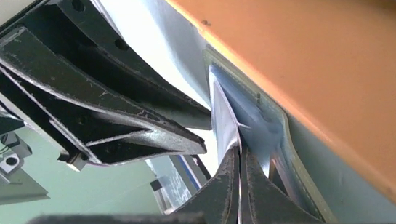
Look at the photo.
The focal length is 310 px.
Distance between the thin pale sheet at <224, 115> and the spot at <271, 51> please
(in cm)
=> 10 centimetres
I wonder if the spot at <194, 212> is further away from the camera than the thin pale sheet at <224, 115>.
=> No
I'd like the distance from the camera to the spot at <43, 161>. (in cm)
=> 140 centimetres
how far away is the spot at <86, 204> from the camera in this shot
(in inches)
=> 65 inches
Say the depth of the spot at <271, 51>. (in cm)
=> 6 centimetres
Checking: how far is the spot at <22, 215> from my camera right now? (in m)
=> 1.49 metres
